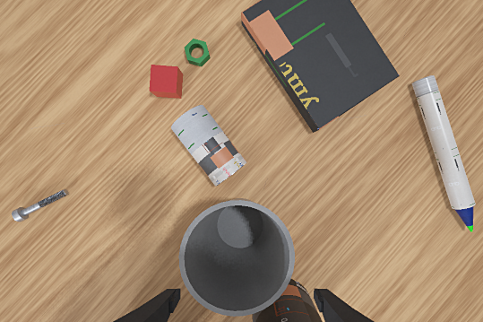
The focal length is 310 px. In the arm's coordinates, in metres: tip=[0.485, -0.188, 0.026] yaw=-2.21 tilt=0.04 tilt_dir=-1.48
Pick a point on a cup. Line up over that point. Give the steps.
Cup: pixel (237, 257)
Going straight down, the gripper lands at: (246, 236)
Error right in the image: about -0.008 m
Error up in the image: about -0.012 m
Image right, in the arm's axes = (cos(yaw), sin(yaw)) = (cos(-2.21), sin(-2.21)) = (-0.597, -0.803)
Image up, in the arm's axes = (-sin(yaw), cos(yaw)) = (0.803, -0.597)
Move = error right * image right + error up * image up = -0.008 * (-0.597, -0.803) + (-0.012) * (0.803, -0.597) = (-0.005, 0.014) m
Goal = tip + move = (0.485, -0.188) + (-0.005, 0.014) = (0.480, -0.174) m
Length of the move = sqrt((-0.005)^2 + 0.014^2) = 0.015 m
Already lined up (within 0.02 m)? 0.015 < 0.02, so yes
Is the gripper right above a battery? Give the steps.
Battery: pixel (208, 144)
Going straight down, the gripper lands at: (246, 236)
Error right in the image: about -0.031 m
Error up in the image: about 0.078 m
Image right, in the arm's axes = (cos(yaw), sin(yaw)) = (cos(-2.21), sin(-2.21)) = (-0.597, -0.803)
Image up, in the arm's axes = (-sin(yaw), cos(yaw)) = (0.803, -0.597)
Move = error right * image right + error up * image up = -0.031 * (-0.597, -0.803) + 0.078 * (0.803, -0.597) = (0.081, -0.022) m
Goal = tip + move = (0.485, -0.188) + (0.081, -0.022) = (0.566, -0.210) m
Length of the move = sqrt(0.081^2 + (-0.022)^2) = 0.084 m
Lined up (within 0.02 m)? 0.084 >= 0.02, so no
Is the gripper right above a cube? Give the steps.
Cube: pixel (166, 81)
Going straight down, the gripper lands at: (246, 236)
Error right in the image: about -0.066 m
Error up in the image: about 0.131 m
Image right, in the arm's axes = (cos(yaw), sin(yaw)) = (cos(-2.21), sin(-2.21)) = (-0.597, -0.803)
Image up, in the arm's axes = (-sin(yaw), cos(yaw)) = (0.803, -0.597)
Move = error right * image right + error up * image up = -0.066 * (-0.597, -0.803) + 0.131 * (0.803, -0.597) = (0.145, -0.025) m
Goal = tip + move = (0.485, -0.188) + (0.145, -0.025) = (0.630, -0.213) m
Length of the move = sqrt(0.145^2 + (-0.025)^2) = 0.147 m
Lined up (within 0.02 m)? 0.147 >= 0.02, so no
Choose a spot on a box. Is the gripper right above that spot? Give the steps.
Box: pixel (319, 54)
Going straight down, the gripper lands at: (246, 236)
Error right in the image: about 0.059 m
Error up in the image: about 0.155 m
Image right, in the arm's axes = (cos(yaw), sin(yaw)) = (cos(-2.21), sin(-2.21)) = (-0.597, -0.803)
Image up, in the arm's axes = (-sin(yaw), cos(yaw)) = (0.803, -0.597)
Move = error right * image right + error up * image up = 0.059 * (-0.597, -0.803) + 0.155 * (0.803, -0.597) = (0.089, -0.140) m
Goal = tip + move = (0.485, -0.188) + (0.089, -0.140) = (0.574, -0.328) m
Length of the move = sqrt(0.089^2 + (-0.140)^2) = 0.166 m
Lined up (within 0.02 m)? 0.166 >= 0.02, so no
